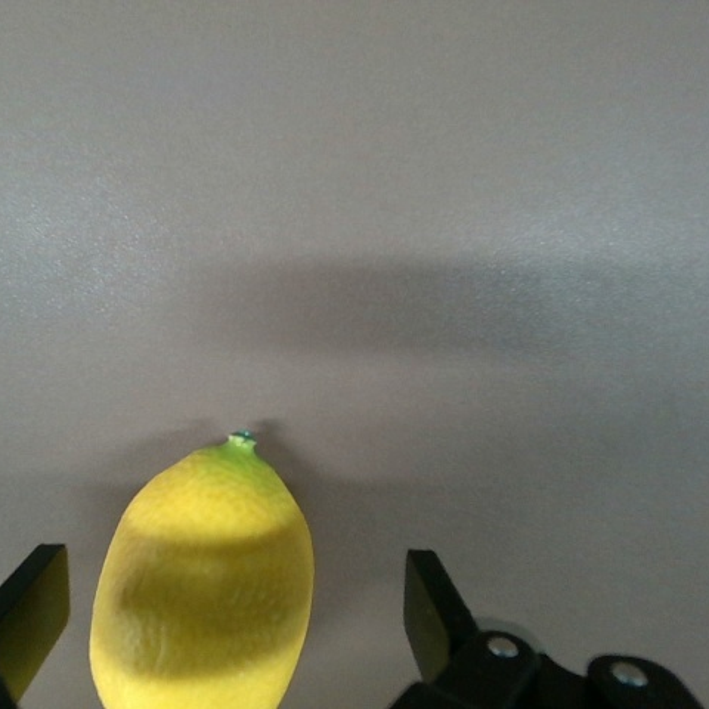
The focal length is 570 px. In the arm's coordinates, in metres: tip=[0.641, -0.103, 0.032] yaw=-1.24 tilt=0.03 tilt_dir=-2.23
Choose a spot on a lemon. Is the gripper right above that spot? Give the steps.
Lemon: at (203, 584)
Going straight down, the gripper lands at: (237, 577)
Gap right in the picture ≈ -0.008 m
Gap up in the picture ≈ 0.009 m
Picture right, in the arm's axes = (cos(yaw), sin(yaw)) = (cos(-1.24), sin(-1.24)) = (0.325, -0.946)
Picture up, in the arm's axes = (-sin(yaw), cos(yaw)) = (0.946, 0.325)
Move = gap right · picture right + gap up · picture up = -0.008 · (0.325, -0.946) + 0.009 · (0.946, 0.325) = (0.006, 0.010) m
Target = tip + move = (0.641, -0.103) + (0.006, 0.010) = (0.647, -0.093) m
Distance to move = √(0.006² + 0.010²) = 0.012 m
Lined up (within 0.02 m)? 0.012 < 0.02, so yes
